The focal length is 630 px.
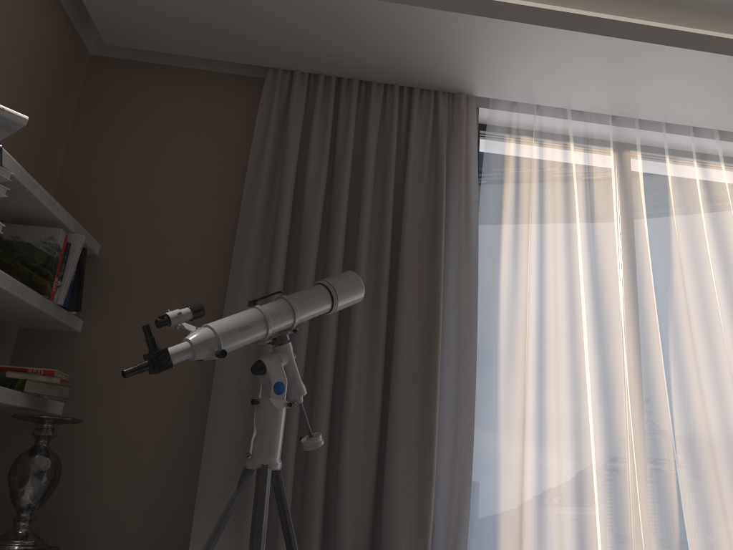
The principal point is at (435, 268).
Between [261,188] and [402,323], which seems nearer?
[402,323]

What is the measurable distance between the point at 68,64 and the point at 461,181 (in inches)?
69.3

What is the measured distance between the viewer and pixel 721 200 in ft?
10.3

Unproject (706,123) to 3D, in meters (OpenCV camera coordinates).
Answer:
(1.37, -0.73, 3.18)

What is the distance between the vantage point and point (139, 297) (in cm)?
260

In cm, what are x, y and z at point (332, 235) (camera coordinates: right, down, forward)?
(-44, -14, 267)

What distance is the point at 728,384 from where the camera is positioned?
111 inches

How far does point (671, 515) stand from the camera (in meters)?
2.60

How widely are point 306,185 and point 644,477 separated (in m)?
1.93

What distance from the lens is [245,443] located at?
7.80ft

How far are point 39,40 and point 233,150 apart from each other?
825 millimetres

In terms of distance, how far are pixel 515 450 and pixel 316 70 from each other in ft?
6.29

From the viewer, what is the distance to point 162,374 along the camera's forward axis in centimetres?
253

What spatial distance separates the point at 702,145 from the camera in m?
3.23

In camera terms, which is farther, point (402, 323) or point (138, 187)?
point (138, 187)

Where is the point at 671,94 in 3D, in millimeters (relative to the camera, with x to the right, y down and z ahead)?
(1110, -819, 2968)

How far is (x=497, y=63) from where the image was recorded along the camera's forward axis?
9.21ft

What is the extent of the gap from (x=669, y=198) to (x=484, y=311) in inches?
43.9

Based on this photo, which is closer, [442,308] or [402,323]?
[402,323]

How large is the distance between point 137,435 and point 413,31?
1.97m

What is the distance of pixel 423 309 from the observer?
2.63 m
